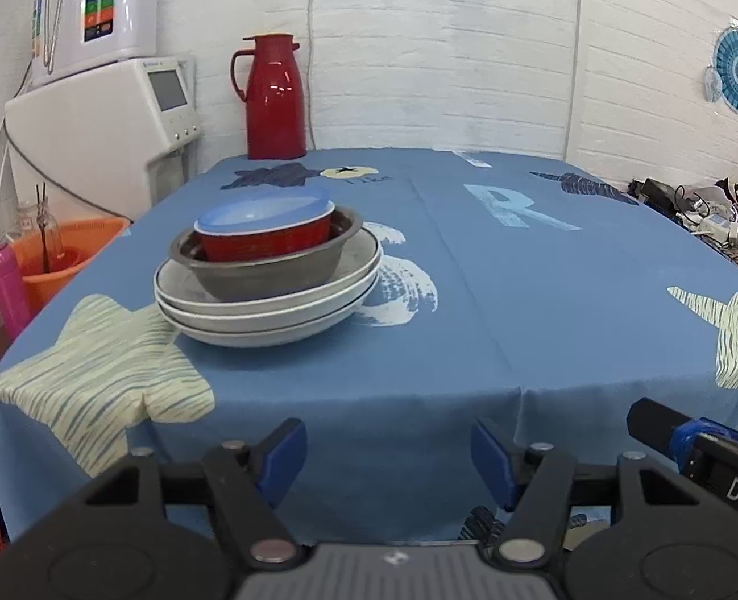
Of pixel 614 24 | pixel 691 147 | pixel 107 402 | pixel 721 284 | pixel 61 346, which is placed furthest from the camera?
pixel 691 147

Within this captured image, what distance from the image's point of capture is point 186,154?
0.997m

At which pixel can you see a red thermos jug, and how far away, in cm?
(272, 99), 85.2 cm

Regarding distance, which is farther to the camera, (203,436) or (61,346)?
(61,346)

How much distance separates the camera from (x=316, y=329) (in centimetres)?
28.0

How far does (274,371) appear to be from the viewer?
273 mm

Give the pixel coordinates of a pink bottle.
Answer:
(9,286)

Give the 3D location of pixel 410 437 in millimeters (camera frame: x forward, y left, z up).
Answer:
(253, -25, -85)

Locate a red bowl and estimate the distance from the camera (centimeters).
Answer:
(265,236), 27.2 centimeters

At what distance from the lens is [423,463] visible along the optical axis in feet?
0.845

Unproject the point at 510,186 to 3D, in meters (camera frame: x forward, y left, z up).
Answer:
(0.701, -0.245, 0.203)

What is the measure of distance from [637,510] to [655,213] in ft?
2.545

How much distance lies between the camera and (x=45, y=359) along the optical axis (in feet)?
0.913

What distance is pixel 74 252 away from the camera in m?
0.787

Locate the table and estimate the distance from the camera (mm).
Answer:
(500, 299), 353 mm

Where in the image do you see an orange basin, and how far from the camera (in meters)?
[73,253], 0.783 meters

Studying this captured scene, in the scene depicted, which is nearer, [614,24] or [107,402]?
[107,402]

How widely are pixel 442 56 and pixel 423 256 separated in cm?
74.8

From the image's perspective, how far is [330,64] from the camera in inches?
36.14

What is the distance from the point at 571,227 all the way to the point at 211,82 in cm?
89.6

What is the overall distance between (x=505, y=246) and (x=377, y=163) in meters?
0.464

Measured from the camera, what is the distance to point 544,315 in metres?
0.332

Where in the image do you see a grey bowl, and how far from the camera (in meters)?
[268, 276], 0.265 meters
